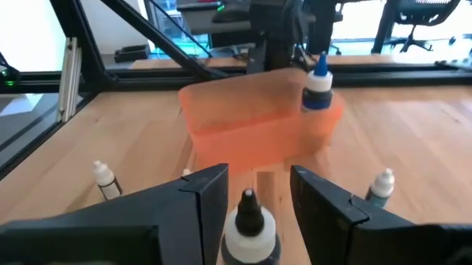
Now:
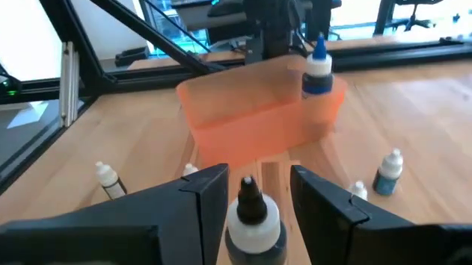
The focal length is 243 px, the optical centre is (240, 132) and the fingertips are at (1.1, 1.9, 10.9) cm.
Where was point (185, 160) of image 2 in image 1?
[181, 164]
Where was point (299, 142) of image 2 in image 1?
[295, 153]
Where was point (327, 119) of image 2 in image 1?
[324, 134]
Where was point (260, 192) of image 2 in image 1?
[258, 205]
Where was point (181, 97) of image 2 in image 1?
[182, 102]
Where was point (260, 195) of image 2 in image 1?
[259, 208]
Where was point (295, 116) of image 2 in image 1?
[293, 128]
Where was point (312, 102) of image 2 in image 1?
[310, 117]
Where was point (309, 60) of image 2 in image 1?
[310, 76]
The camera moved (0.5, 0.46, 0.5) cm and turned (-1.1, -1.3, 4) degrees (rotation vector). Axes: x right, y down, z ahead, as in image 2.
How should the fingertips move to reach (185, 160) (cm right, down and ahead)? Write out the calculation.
Match in image 1: (181, 164)
Lens distortion: small
Without the rotation = (181, 164) rotated by (1.1, 1.3, -4) degrees = (189, 163)
Parallax in x = 189 - 185 = 4 px, too small to triangulate
Depth by eye: about 30.0 cm
Right of the camera = (x - centre x) * depth / focal length = (185 - 240) * 30.0 / 243 = -6.8 cm
Down from the camera = (y - centre y) * depth / focal length = (160 - 132) * 30.0 / 243 = 3.5 cm
From the fingertips = (right, down, depth) - fingertips = (-6.8, 3.5, 30.0) - (1.1, 1.9, 10.9) = (-7.9, 1.6, 19.1) cm
Between the fingers? no
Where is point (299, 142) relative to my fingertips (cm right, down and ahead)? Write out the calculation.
Match in image 1: (295, 153)
Lens distortion: small
Without the rotation = (295, 153) rotated by (1.1, 1.3, -4) degrees = (302, 144)
Parallax in x = 302 - 299 = 3 px, too small to triangulate
Depth by eye: about 29.2 cm
Right of the camera = (x - centre x) * depth / focal length = (299 - 240) * 29.2 / 243 = 7.1 cm
Down from the camera = (y - centre y) * depth / focal length = (142 - 132) * 29.2 / 243 = 1.2 cm
From the fingertips = (right, down, depth) - fingertips = (7.1, 1.2, 29.2) - (1.1, 1.9, 10.9) = (6.0, -0.7, 18.3) cm
Between the fingers? no
